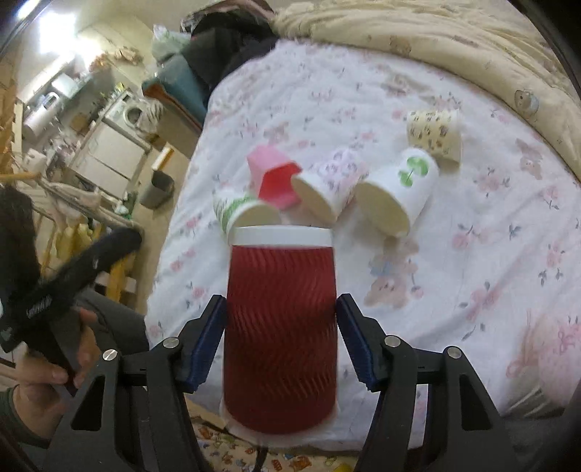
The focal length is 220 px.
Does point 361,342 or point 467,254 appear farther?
point 467,254

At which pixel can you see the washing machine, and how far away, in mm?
(132, 113), 1950 mm

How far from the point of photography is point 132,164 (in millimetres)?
2082

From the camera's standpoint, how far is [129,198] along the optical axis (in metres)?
1.909

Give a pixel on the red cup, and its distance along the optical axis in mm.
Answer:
(280, 327), 95 mm

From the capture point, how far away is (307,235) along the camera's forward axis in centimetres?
10.0

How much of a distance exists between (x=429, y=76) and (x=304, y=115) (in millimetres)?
259

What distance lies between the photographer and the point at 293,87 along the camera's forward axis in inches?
16.31

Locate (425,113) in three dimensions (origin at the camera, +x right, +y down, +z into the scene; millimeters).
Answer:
(172, -154, 193)

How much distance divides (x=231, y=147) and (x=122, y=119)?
262.2 cm

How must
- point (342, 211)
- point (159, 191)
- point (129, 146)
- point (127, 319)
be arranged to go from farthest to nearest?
point (129, 146), point (159, 191), point (127, 319), point (342, 211)

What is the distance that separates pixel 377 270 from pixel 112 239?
0.758 ft

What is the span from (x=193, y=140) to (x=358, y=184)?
3.031 feet

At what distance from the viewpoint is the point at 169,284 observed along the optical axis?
0.317 meters

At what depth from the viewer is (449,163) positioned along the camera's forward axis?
0.686ft

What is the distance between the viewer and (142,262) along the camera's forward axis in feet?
4.492

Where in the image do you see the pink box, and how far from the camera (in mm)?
(273, 175), 253 mm

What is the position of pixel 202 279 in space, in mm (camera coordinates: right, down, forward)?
(-115, 54, 307)

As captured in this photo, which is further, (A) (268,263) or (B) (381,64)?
(B) (381,64)

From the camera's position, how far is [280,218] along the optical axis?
0.917ft
